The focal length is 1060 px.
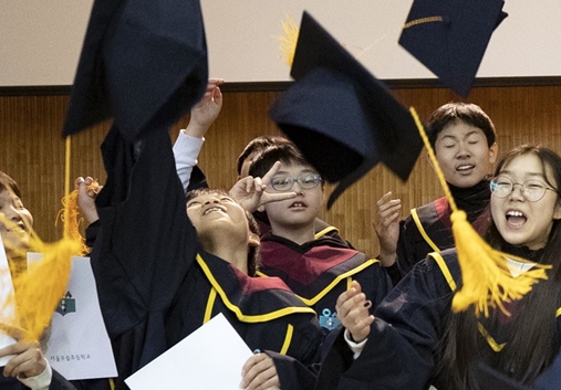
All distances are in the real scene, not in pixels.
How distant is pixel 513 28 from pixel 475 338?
2519 millimetres

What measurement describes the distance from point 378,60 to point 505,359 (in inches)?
97.2

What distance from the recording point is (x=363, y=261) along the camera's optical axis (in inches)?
142

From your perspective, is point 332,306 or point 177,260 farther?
point 332,306

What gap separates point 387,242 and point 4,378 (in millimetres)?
1338

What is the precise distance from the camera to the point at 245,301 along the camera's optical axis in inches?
111

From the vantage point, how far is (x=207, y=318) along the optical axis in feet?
9.16

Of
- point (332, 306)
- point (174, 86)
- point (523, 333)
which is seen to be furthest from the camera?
point (332, 306)

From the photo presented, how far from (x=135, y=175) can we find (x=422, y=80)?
105 inches

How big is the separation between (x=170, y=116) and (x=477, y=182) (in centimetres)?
168

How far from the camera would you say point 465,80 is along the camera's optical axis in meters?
2.80

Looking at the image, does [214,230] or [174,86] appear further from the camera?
[214,230]

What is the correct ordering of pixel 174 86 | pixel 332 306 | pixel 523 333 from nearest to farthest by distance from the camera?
pixel 174 86, pixel 523 333, pixel 332 306

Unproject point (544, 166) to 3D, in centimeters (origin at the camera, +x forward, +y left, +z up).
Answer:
(293, -73, 8)

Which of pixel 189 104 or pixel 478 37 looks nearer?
pixel 189 104

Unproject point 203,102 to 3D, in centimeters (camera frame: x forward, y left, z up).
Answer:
(316, 23, 28)

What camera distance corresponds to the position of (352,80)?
8.12 ft

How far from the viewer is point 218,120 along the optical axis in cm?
547

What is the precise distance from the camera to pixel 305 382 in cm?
277

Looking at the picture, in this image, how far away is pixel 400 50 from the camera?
16.3 feet

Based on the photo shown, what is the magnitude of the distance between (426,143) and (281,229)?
1386mm

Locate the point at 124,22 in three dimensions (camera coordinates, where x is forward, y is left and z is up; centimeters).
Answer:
(235, 34, 38)

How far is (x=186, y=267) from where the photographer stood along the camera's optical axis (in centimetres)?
275
